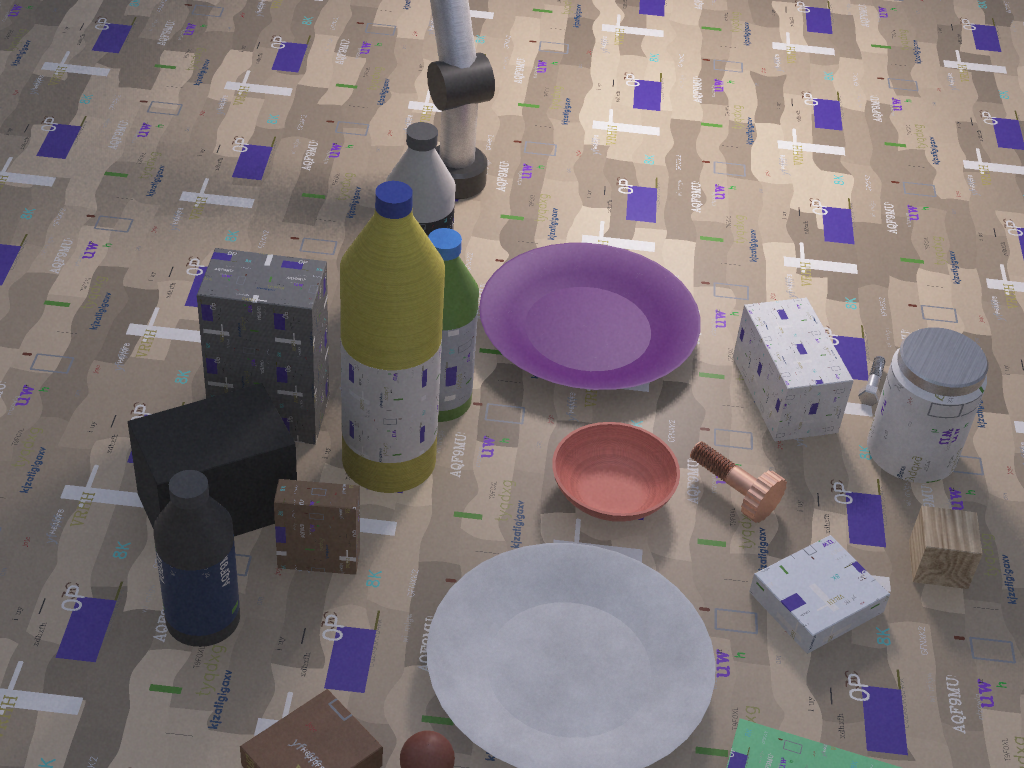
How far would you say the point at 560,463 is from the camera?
147.7cm

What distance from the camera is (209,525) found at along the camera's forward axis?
4.101 feet

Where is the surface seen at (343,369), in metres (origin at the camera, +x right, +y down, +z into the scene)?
(-0.147, -0.013, 1.396)

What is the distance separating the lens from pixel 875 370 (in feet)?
5.28

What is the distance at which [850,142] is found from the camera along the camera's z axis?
1.93 metres

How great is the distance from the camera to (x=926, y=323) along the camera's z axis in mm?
1691

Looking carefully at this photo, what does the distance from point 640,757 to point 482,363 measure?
1.589 feet

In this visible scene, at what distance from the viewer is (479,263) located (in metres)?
1.71

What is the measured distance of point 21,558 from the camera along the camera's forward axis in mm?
1384

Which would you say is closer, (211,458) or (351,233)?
(211,458)

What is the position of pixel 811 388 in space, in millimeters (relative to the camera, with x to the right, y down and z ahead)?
(282, 4, 1506)

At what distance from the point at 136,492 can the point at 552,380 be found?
40.7 centimetres

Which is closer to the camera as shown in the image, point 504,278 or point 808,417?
point 808,417

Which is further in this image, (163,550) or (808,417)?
(808,417)

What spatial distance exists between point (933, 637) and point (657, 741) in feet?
0.93

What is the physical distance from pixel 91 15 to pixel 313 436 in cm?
81.0

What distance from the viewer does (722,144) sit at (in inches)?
74.97
